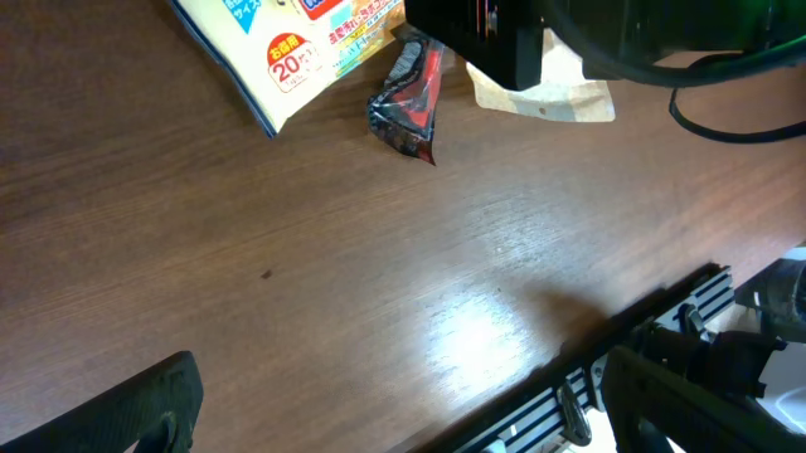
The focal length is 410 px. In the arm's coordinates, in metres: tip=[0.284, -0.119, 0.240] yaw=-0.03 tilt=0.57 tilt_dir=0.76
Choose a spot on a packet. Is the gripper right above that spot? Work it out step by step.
Packet: at (286, 44)
Where the gripper would land: (270, 250)
Offset right in the picture: about 0.007 m
Offset up in the picture: about 0.150 m
Picture right, in the arm's axes = (cos(yaw), sin(yaw)) = (cos(-0.03), sin(-0.03)) = (1.000, -0.030)
Picture up, in the arm's axes = (-sin(yaw), cos(yaw)) = (0.030, 1.000)
Move = offset right * picture right + offset up * picture up = 0.007 * (1.000, -0.030) + 0.150 * (0.030, 1.000) = (0.011, 0.150) m
Goal = tip + move = (0.284, -0.119) + (0.011, 0.150) = (0.295, 0.031) m
Length of the move = sqrt(0.011^2 + 0.150^2) = 0.150 m
Lined up (within 0.02 m)? 0.150 >= 0.02, so no
